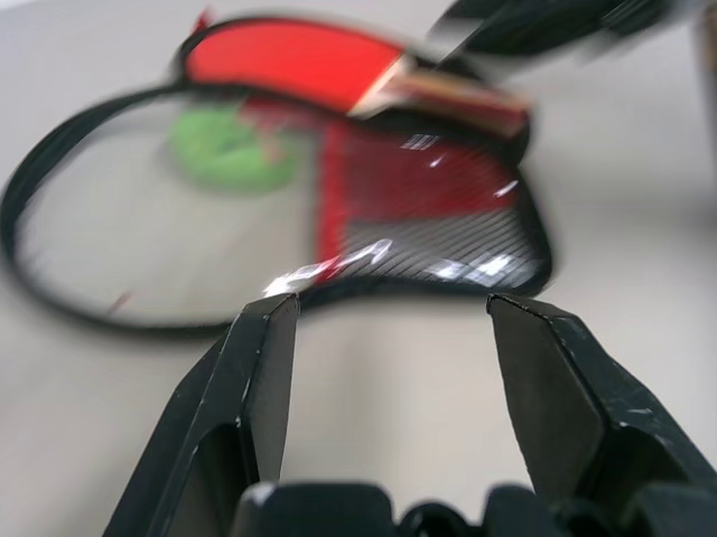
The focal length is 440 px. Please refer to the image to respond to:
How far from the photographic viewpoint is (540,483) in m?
0.077

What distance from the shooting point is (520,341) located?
0.290 feet

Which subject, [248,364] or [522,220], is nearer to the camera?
[248,364]

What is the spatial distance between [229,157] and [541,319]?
0.205m

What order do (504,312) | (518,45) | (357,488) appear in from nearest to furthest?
1. (357,488)
2. (504,312)
3. (518,45)

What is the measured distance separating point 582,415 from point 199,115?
25.8 centimetres

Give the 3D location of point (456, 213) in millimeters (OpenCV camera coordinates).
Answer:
(53, -32, 242)

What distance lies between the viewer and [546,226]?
0.797ft

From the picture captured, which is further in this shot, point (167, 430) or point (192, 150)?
point (192, 150)

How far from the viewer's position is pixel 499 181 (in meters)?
0.258

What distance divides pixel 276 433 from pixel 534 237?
0.652 ft

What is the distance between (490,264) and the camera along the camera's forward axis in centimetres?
22.3

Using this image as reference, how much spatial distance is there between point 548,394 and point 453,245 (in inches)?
6.20

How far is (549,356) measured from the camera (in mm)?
74

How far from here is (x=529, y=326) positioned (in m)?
0.084

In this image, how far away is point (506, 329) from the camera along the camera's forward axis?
9.7cm

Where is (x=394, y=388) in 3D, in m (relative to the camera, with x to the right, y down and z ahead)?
(0.013, 0.045, 0.167)

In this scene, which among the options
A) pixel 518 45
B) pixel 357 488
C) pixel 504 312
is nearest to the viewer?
pixel 357 488

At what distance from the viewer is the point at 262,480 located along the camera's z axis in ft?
0.218

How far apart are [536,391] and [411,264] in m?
0.136

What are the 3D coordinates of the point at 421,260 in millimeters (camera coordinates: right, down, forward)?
(30, -5, 216)

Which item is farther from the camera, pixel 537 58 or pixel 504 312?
pixel 537 58

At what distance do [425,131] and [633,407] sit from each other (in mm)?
236
